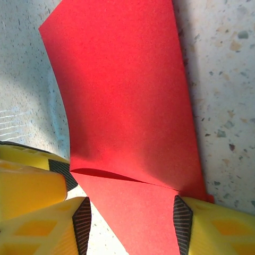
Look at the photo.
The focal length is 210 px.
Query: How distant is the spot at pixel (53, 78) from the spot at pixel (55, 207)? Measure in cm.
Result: 11.9 centimeters
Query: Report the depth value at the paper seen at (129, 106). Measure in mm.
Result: 101 millimeters
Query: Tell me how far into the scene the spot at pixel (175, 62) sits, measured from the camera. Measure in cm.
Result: 7.8 centimeters
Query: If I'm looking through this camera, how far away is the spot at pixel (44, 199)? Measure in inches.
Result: 4.2 inches
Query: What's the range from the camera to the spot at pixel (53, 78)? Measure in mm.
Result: 169 millimeters
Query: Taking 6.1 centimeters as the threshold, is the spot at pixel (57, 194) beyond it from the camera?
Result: Yep
